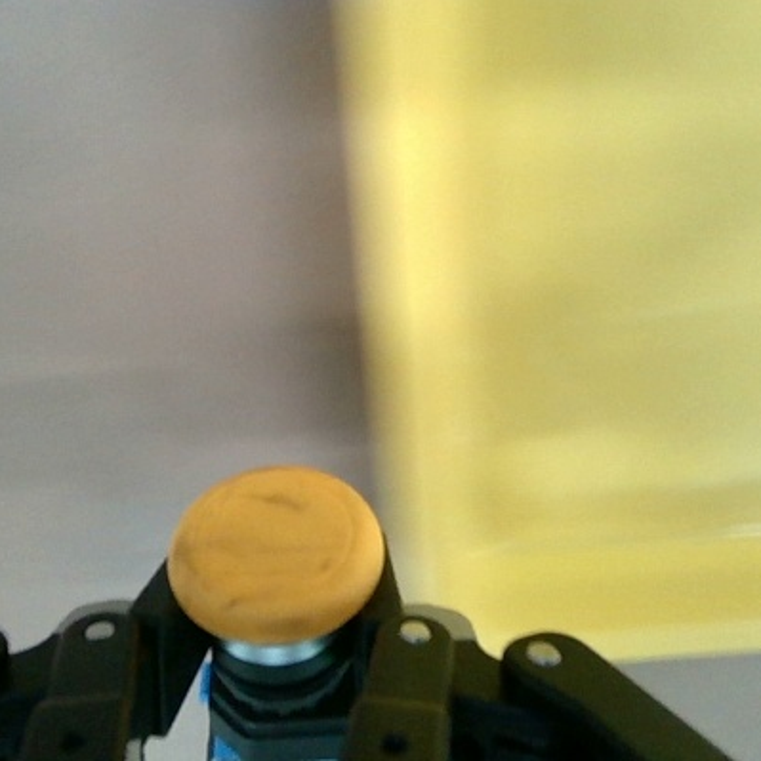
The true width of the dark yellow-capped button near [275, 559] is 0.04 m.
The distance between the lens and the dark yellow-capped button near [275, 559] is 0.12 m.
